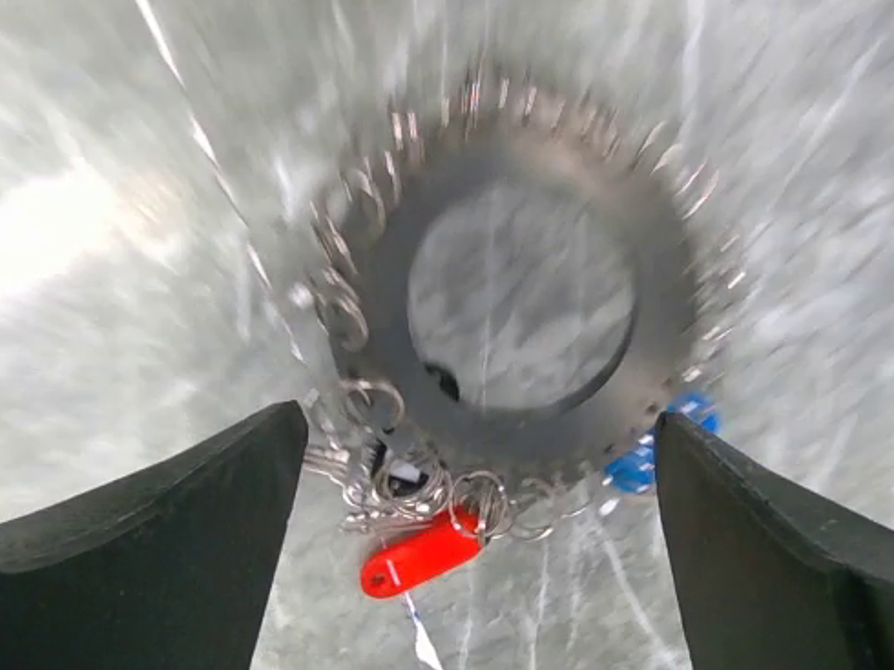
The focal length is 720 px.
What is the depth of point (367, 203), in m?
0.24
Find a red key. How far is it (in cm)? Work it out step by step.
Location: (431, 552)
Endpoints: (364, 588), (476, 524)
Size in the image = sqrt((476 - 364)**2 + (588 - 524)**2) = 129 px
Physical size ~ 4.6 cm
Distance = focal length * physical size / size in the image = 720 * 4.6 / 129 = 25.7 cm
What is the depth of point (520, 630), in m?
0.28
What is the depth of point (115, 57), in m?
0.21
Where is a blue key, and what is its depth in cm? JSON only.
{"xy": [630, 473], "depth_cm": 27.9}
